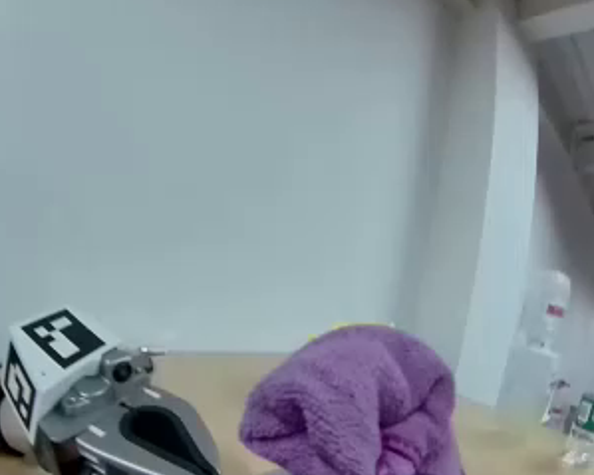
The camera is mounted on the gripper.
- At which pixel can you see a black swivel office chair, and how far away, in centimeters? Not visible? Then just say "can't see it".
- can't see it
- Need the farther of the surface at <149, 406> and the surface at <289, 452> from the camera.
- the surface at <149, 406>
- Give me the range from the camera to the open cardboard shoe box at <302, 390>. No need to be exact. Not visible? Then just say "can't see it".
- can't see it
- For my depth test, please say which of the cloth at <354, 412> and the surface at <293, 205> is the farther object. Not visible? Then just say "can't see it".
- The surface at <293, 205> is farther.
